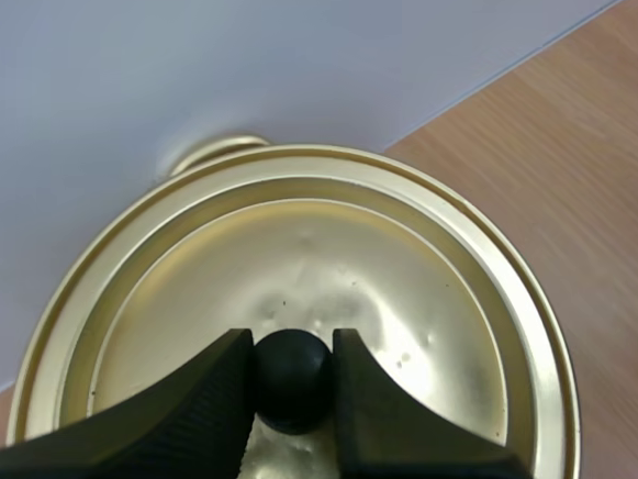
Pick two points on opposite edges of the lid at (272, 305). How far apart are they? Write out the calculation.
True size ≈ 16.8 cm
Endpoints: (62, 282), (561, 337)
Apparent size = √((561 - 62)² + (337 - 282)²) = 502 px
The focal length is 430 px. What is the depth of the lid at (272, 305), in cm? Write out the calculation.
Distance from the camera = focal length · true size / apparent size = 430 · 16.8 / 502 = 14.4 cm
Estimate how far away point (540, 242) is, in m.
0.250
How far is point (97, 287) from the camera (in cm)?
13.8
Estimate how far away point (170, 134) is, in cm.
16.2
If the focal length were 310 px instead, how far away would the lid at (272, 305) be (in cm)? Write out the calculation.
Distance from the camera = focal length · true size / apparent size = 310 · 16.8 / 502 = 10.4 cm
